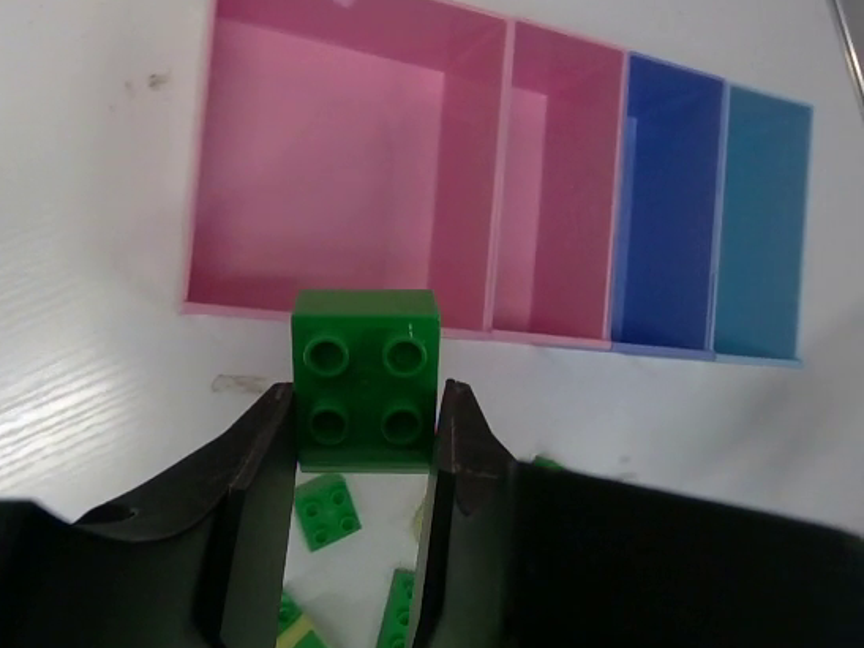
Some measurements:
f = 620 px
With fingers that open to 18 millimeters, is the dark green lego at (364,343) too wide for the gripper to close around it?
yes

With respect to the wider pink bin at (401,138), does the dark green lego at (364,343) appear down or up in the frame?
down

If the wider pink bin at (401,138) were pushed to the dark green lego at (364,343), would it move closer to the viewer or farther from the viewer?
closer

